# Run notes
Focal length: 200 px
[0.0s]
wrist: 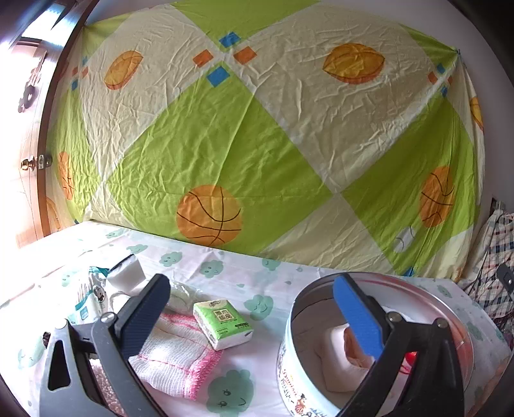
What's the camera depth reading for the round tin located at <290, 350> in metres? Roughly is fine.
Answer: 0.14 m.
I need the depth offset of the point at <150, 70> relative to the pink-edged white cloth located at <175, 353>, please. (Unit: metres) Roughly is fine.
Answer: 0.17 m.
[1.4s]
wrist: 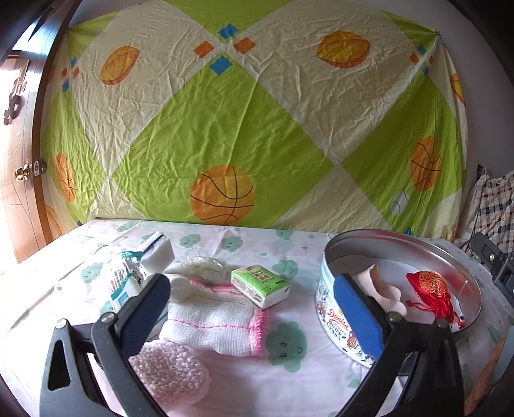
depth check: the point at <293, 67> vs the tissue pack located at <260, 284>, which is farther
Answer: The point at <293, 67>.
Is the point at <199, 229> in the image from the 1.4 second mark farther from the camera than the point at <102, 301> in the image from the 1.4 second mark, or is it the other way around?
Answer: The point at <199, 229> in the image from the 1.4 second mark.
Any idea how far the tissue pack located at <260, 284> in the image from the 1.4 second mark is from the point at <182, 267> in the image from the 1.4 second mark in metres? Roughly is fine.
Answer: 0.13 m.
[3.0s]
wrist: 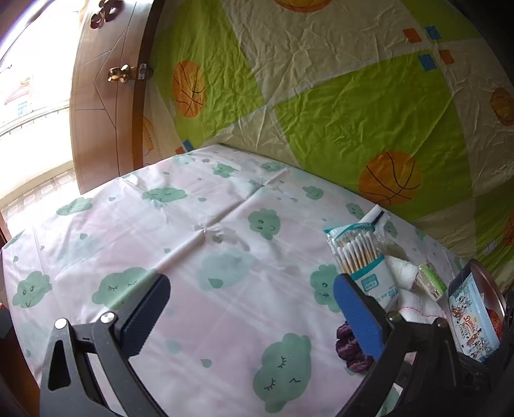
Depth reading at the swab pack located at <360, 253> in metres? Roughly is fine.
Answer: 0.18 m.
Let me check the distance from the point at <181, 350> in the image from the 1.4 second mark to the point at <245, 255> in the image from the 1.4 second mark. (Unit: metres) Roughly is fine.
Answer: 0.23 m.
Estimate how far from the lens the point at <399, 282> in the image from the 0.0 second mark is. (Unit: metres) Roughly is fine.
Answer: 0.25 m.
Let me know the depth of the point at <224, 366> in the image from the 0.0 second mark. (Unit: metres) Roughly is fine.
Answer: 0.17 m.
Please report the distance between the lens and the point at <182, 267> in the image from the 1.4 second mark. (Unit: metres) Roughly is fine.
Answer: 0.29 m.
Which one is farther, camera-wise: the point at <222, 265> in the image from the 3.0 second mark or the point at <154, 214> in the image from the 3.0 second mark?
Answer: The point at <154, 214> in the image from the 3.0 second mark.
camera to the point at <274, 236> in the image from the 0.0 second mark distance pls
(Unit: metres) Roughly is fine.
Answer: 0.42 m.
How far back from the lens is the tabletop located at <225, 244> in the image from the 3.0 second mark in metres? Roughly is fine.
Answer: 0.22 m.
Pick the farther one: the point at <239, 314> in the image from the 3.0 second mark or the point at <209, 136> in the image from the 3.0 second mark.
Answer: The point at <209, 136> in the image from the 3.0 second mark.
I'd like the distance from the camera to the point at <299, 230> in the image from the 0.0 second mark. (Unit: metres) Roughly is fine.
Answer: 0.40 m.
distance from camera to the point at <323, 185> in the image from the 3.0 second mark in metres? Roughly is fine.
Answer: 0.42 m.
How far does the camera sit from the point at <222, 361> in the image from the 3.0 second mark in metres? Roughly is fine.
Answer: 0.12 m.
